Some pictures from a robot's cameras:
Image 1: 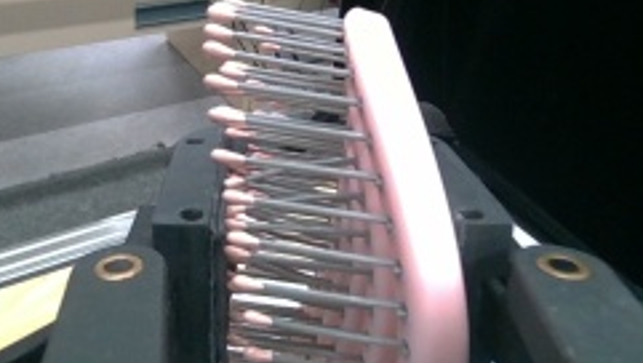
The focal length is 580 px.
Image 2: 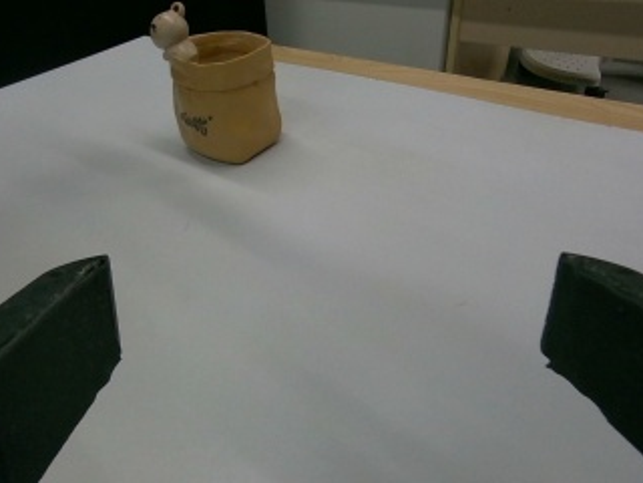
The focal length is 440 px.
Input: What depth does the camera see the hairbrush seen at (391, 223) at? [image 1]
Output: approx. 0.083m
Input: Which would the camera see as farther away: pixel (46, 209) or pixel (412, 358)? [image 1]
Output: pixel (46, 209)
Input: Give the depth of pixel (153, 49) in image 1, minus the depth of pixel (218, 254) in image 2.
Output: 1.848m
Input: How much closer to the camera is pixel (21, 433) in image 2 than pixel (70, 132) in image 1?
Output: 1.560m
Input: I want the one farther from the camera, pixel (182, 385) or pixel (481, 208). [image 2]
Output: pixel (481, 208)
